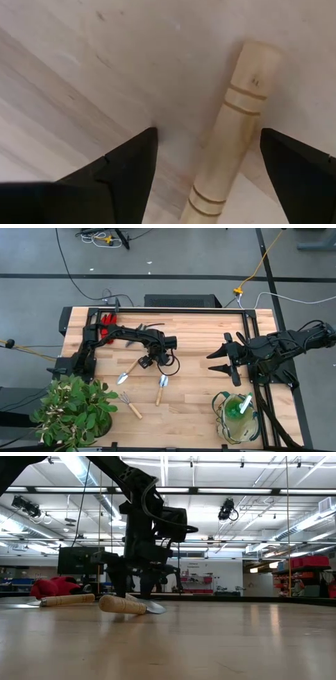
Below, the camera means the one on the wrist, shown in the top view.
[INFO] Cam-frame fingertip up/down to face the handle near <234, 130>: Up.
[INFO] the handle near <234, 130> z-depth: 9.3 cm.
